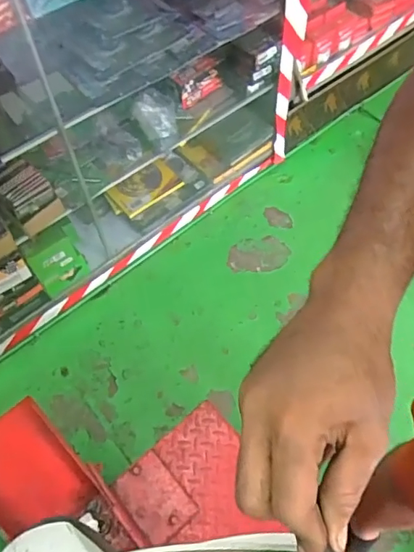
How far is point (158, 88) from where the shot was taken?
47.61 inches

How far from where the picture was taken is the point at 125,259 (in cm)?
142.5

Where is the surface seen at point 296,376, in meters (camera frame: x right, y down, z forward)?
(0.047, 0.052, 0.264)

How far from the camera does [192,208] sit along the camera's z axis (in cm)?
149.9

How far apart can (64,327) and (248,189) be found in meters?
0.70

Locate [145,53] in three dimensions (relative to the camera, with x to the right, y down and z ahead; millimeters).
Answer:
(-127, -458, 988)

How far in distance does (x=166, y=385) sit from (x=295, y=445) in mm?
1073

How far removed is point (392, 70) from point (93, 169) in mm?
1224

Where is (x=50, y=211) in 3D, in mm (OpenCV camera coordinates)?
(-359, -149, 1135)

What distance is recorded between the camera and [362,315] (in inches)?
11.15

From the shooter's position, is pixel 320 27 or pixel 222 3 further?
pixel 320 27

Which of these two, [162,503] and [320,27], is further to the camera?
[320,27]

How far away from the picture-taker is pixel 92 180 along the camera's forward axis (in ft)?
3.96

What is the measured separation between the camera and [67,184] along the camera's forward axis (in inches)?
47.26

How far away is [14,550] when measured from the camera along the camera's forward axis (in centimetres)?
58.4

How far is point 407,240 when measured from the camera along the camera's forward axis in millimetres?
298

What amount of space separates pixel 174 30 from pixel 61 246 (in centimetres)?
58.0

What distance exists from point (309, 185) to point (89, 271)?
0.74 m

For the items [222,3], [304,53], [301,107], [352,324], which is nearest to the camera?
[352,324]

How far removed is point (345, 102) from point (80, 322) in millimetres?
1150

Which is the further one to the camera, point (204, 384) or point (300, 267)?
point (300, 267)

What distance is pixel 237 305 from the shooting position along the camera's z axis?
139.1 centimetres

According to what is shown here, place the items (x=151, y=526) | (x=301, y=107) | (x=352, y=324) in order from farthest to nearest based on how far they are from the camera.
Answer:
(x=301, y=107) > (x=151, y=526) > (x=352, y=324)
